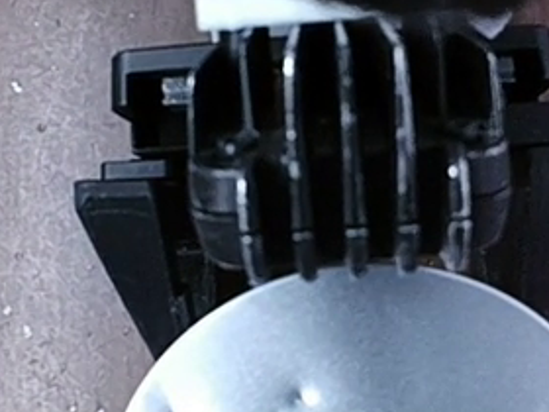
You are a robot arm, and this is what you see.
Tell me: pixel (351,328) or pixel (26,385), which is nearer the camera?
Pixel (351,328).

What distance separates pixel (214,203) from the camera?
2.7in.

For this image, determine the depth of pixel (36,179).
8.4in.

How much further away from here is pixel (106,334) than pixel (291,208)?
5.3in.

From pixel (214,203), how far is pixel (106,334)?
5.8in.

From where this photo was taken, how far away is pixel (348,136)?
2.6in.

